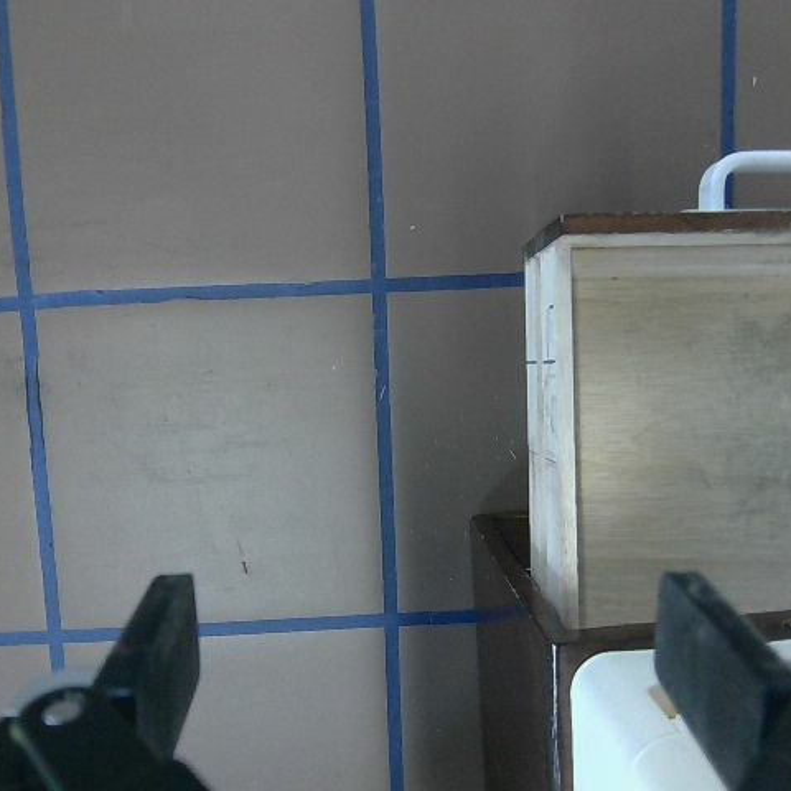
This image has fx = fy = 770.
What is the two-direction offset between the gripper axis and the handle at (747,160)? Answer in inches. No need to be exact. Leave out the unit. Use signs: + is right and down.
[+7, -4]
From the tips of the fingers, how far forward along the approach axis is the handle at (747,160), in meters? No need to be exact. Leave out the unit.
0.24
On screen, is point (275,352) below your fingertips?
no
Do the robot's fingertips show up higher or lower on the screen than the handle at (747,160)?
lower
